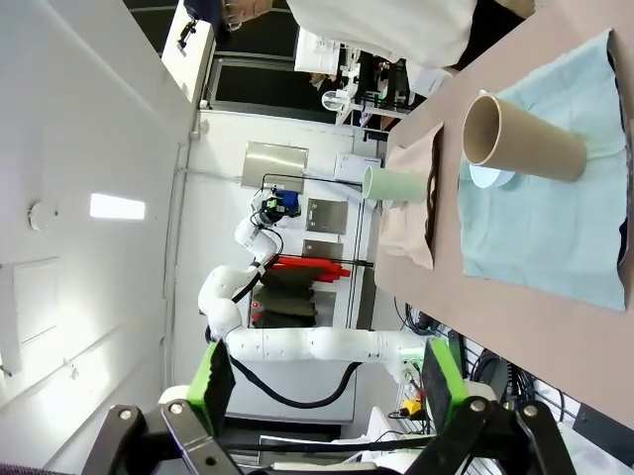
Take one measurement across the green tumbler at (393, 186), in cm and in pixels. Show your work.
True span ~ 7.7 cm
Endpoints: (392, 200), (396, 171)
Span in pixels = sqrt((396 - 392)**2 + (200 - 171)**2) = 29 px
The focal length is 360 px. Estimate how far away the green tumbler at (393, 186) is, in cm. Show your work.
Distance = focal length * true span / span in pixels = 360 * 7.7 / 29 = 95.6 cm
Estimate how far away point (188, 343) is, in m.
4.473
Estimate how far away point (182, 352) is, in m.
4.463
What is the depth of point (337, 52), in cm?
311.6
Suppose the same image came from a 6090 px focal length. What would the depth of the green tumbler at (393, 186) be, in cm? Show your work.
Distance = focal length * true span / span in pixels = 6090 * 7.7 / 29 = 1617.0 cm
